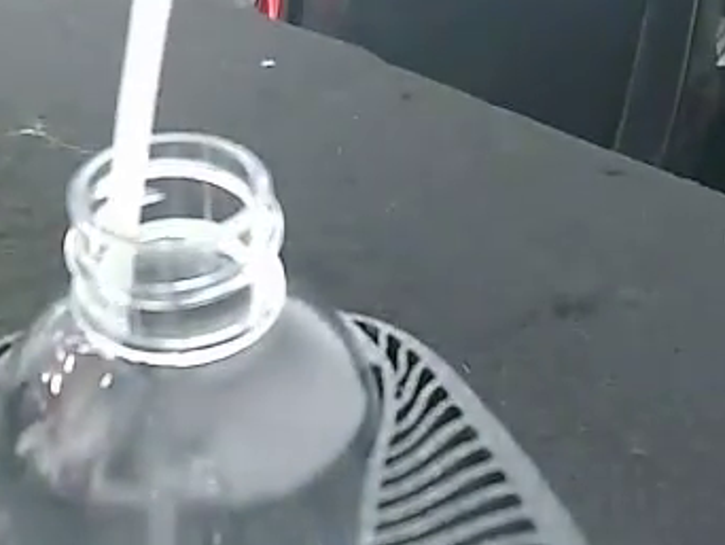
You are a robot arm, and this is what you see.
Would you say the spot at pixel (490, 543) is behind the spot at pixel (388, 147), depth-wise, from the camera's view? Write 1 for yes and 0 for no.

0

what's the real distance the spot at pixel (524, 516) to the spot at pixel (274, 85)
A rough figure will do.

41 cm

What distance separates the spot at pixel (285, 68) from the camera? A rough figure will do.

51 cm

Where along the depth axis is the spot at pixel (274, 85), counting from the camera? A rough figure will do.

50 cm

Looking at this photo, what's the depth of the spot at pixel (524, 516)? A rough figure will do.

12 cm

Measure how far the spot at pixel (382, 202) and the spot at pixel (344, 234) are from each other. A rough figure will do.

3 cm

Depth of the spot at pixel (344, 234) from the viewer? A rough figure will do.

40 cm

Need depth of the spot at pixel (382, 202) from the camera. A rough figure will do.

42 cm

